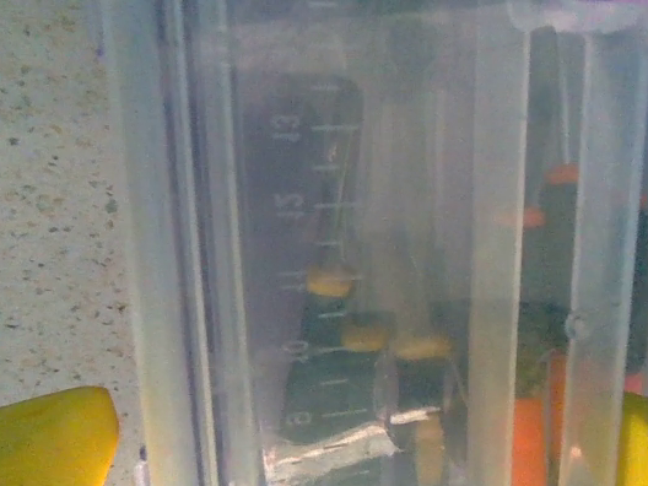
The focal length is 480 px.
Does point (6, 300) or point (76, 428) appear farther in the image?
point (6, 300)

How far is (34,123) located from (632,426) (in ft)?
0.63

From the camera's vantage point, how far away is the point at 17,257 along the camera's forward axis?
177mm

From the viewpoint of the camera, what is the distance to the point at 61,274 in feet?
0.59

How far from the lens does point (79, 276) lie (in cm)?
18.2

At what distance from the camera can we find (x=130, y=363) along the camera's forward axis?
19.0cm

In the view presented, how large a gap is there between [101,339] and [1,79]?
0.325ft

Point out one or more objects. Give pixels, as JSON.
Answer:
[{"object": "clear lid", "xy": [352, 192]}]

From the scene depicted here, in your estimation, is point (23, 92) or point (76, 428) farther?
point (23, 92)

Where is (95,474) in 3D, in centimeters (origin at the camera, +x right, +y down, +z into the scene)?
(-4.2, 4.3, 8.9)

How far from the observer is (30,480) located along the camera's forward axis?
0.07 metres

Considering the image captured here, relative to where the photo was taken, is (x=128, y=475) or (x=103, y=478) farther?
(x=128, y=475)

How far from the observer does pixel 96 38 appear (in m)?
0.17

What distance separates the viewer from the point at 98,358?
188 millimetres

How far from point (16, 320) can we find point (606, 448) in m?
0.19

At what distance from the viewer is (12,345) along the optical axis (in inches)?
7.17

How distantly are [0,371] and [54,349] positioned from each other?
21mm

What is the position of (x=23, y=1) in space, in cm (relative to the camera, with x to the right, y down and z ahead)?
(-10.2, -8.2, 16.3)
